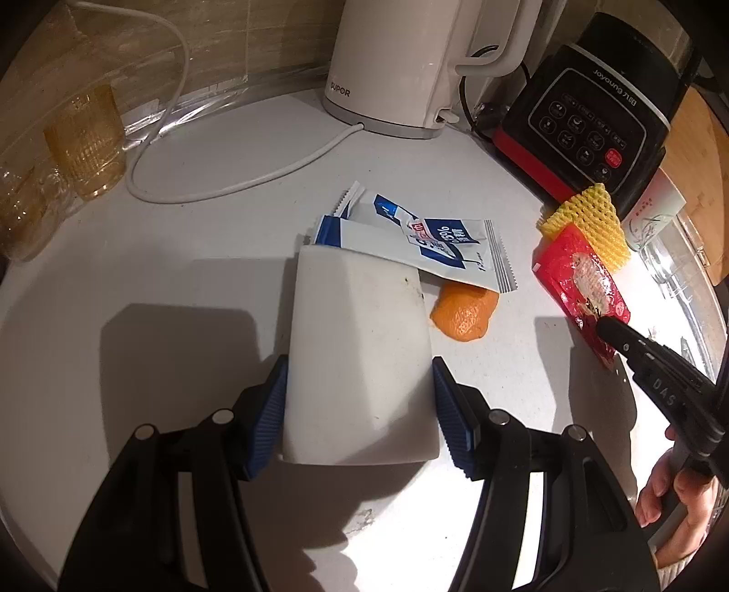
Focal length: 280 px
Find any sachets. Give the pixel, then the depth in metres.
(438, 246), 0.149 metres

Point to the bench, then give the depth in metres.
(182, 283), 0.134 metres

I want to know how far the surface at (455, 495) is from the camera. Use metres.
approximately 0.105 metres

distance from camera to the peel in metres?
approximately 0.150 metres

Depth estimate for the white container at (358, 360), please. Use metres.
approximately 0.110 metres

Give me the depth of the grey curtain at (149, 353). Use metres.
not in this picture

